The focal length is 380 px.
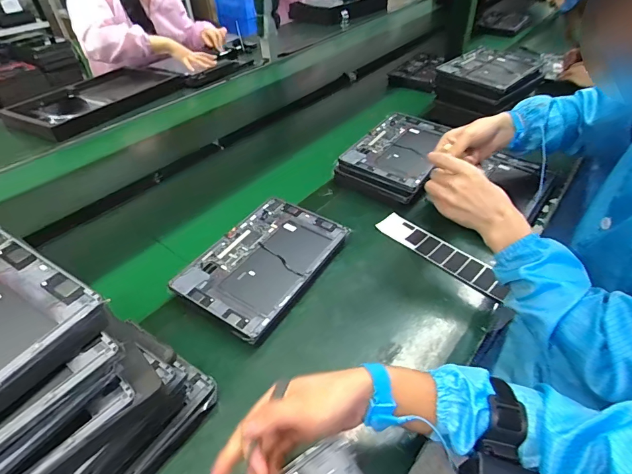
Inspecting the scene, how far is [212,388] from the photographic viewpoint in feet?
1.485

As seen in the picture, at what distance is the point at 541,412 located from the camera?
1.168ft

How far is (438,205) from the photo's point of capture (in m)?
0.550

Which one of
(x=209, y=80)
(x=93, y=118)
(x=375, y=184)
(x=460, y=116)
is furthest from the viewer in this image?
(x=209, y=80)

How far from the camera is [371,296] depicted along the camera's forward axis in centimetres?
56.2

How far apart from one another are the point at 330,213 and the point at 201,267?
26.2 cm

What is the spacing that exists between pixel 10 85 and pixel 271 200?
2.273 metres

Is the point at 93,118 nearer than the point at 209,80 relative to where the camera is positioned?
Yes

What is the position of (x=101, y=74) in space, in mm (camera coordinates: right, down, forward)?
(-702, -533, 1257)

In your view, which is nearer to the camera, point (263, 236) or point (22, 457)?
point (22, 457)

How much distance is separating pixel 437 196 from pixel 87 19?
1223 millimetres

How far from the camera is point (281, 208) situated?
691mm

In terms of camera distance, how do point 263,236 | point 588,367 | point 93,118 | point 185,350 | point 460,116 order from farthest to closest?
point 93,118
point 460,116
point 263,236
point 185,350
point 588,367

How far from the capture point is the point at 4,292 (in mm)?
338

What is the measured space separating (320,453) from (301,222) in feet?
1.302

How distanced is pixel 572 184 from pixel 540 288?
0.344 m

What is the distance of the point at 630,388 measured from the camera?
1.302 feet

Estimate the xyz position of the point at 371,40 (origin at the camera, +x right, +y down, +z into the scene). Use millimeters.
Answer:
(267, -948, 1853)

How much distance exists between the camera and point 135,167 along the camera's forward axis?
1.431 metres

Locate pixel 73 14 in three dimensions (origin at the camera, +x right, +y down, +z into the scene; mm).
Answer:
(-730, -672, 1157)

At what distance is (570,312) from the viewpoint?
431mm

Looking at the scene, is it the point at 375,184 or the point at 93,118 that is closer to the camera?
the point at 375,184

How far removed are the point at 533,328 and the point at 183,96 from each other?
111.0 centimetres
